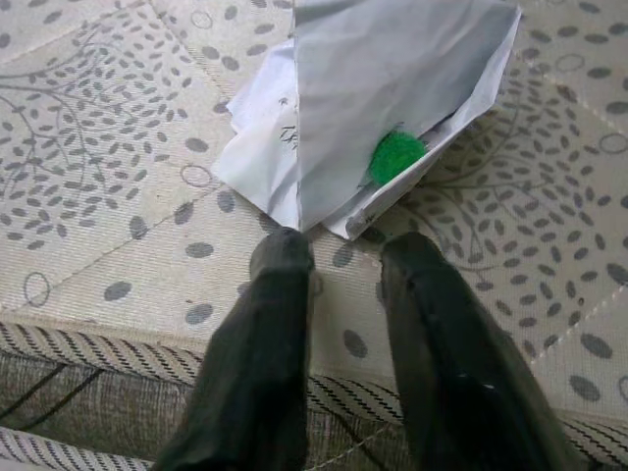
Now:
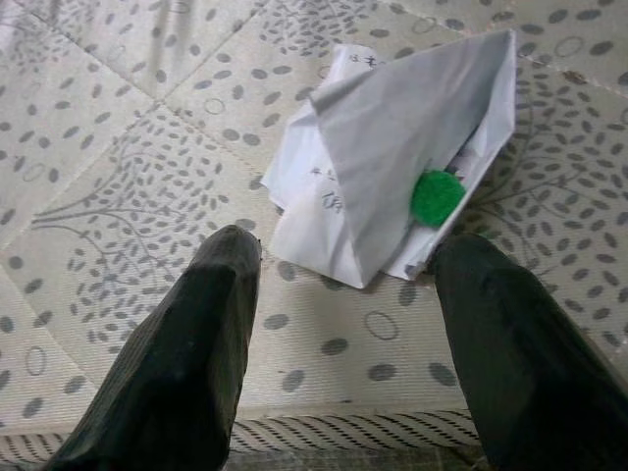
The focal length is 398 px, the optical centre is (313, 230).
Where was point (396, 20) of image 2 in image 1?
out of view
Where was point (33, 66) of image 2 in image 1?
out of view
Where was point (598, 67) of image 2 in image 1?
[591, 89]
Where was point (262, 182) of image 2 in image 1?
[228, 106]
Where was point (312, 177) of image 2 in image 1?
[278, 106]
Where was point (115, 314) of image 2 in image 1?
[27, 200]
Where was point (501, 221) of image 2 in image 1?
[458, 208]
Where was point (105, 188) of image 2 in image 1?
[57, 70]
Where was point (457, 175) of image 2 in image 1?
[426, 144]
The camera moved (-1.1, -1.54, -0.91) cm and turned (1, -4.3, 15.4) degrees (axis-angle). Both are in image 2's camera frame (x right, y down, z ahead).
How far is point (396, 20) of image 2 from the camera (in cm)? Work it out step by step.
In image 1: out of view, so can't triangulate
Depth by eye: about 18.2 cm
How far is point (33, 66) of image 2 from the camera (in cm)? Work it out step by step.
In image 1: out of view, so can't triangulate
Depth by eye: about 22.6 cm
